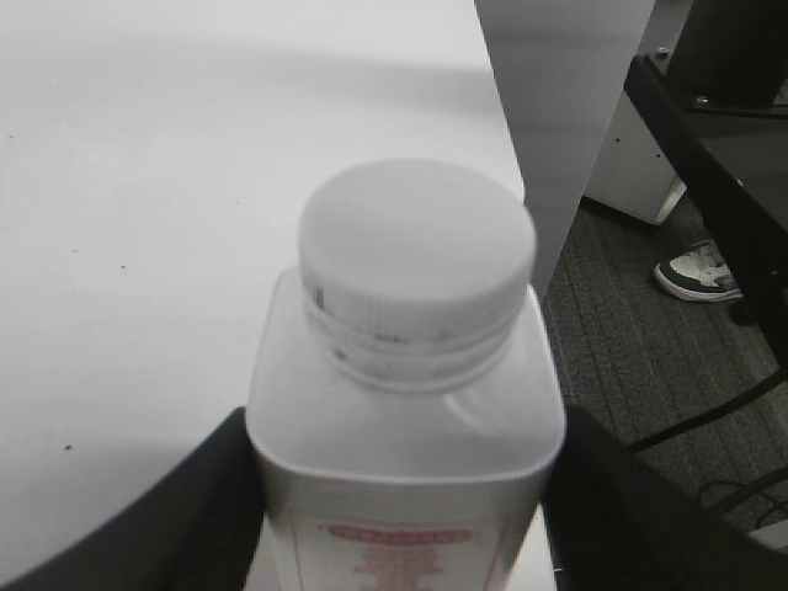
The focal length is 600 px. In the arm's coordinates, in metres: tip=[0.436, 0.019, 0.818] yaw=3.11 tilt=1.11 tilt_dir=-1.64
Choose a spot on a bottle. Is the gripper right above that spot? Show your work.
Bottle: pixel (406, 411)
Where the gripper would land: (407, 454)
Error right in the picture ≈ -0.002 m
Error up in the picture ≈ -0.004 m
Picture right, in the arm's axes = (cos(yaw), sin(yaw)) = (cos(3.11), sin(3.11)) = (-1.000, 0.032)
Picture up, in the arm's axes = (-sin(yaw), cos(yaw)) = (-0.032, -1.000)
Move = error right × picture right + error up × picture up = -0.002 × (-1.000, 0.032) + (-0.004) × (-0.032, -1.000) = (0.002, 0.004) m
Target = tip + move = (0.436, 0.019) + (0.002, 0.004) = (0.438, 0.023) m
Length of the move = √(0.002² + 0.004²) = 0.004 m
Lined up (within 0.02 m)? 0.004 < 0.02, so yes
